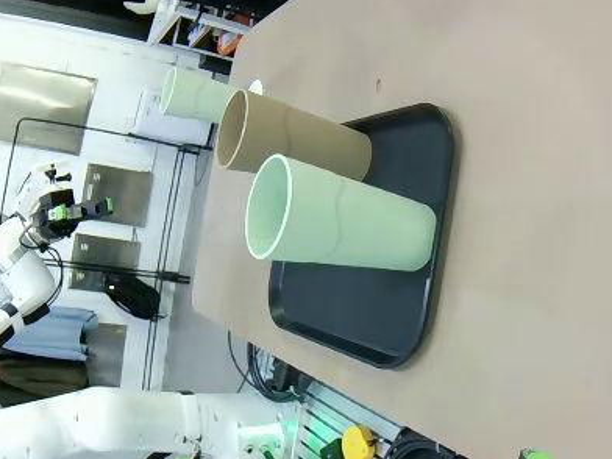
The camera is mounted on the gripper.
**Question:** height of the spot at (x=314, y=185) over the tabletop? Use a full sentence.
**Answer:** Measured up from the tabletop, the spot at (x=314, y=185) is at 14.0 cm.

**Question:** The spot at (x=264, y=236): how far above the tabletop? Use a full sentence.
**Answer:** Relative to the tabletop, the height of the spot at (x=264, y=236) is 14.8 cm.

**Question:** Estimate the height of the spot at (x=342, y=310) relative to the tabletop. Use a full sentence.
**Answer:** Measured up from the tabletop, the spot at (x=342, y=310) is at 0.0 cm.

